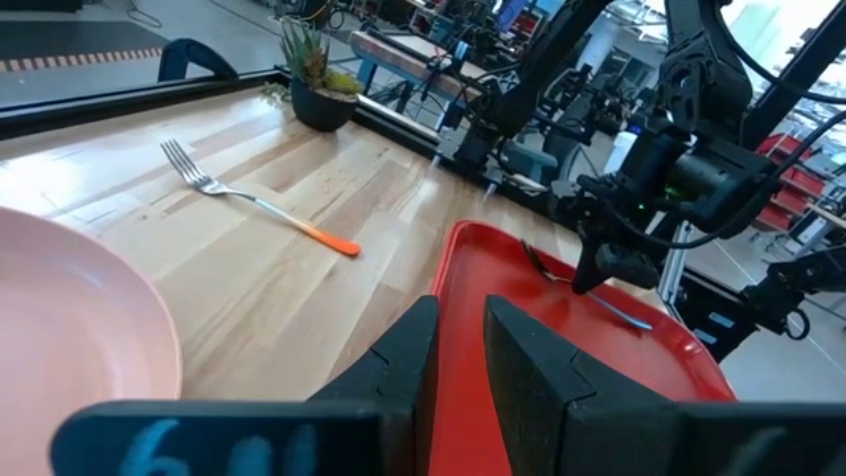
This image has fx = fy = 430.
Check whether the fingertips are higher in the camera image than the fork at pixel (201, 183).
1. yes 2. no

2

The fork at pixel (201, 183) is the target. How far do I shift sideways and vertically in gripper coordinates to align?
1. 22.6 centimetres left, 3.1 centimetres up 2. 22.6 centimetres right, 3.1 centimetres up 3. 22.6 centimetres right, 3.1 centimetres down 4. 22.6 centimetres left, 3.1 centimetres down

4

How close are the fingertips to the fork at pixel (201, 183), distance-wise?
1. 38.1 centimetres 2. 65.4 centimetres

1

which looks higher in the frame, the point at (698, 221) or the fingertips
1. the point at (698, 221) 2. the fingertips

1

